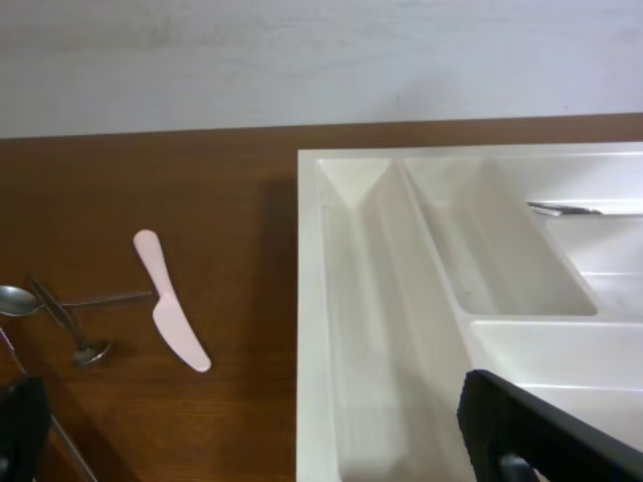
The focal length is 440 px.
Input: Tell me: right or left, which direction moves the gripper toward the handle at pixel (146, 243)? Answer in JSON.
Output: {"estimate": "left"}
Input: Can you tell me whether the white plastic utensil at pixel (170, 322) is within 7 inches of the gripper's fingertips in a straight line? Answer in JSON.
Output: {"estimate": false}
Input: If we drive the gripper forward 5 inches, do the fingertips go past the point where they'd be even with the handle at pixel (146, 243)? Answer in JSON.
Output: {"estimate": false}
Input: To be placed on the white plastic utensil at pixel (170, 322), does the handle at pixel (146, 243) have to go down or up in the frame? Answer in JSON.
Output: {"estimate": "down"}
